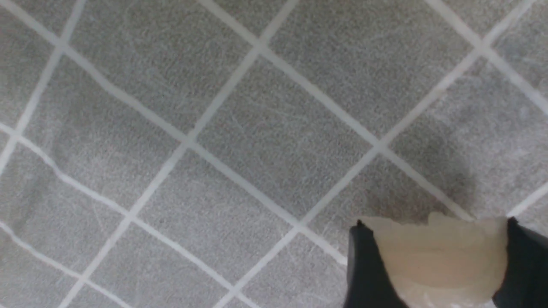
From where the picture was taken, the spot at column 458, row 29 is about 4 in away.
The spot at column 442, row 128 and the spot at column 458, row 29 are 1 in apart.
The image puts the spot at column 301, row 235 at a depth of 6 in.
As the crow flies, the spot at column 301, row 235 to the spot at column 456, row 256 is 2 in.
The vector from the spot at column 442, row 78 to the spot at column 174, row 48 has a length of 3 in.
